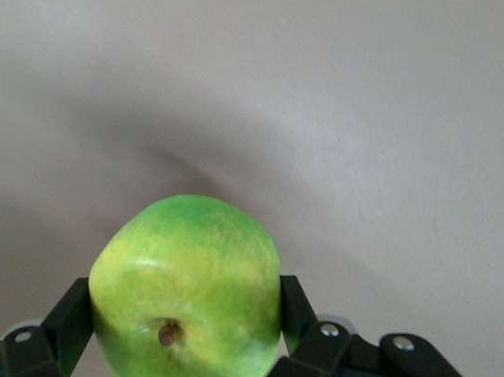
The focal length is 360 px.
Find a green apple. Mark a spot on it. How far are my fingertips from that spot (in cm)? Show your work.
Where the fingertips would meet: at (187, 287), depth ≈ 16.4 cm
Green apple: at (185, 282), depth ≈ 12.2 cm
Ahead = object depth - fingertip depth = 12.2 - 16.4 = -4.2 cm
Right of the fingertips ≈ 0.2 cm
Down from the fingertips ≈ -1.7 cm
Total distance = √(ahead² + right² + down²) = √((-4.2)² + 0.2² + (-1.7)²) = 4.5 cm
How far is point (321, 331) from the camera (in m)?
0.11
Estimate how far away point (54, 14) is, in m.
0.28
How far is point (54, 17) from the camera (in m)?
0.28
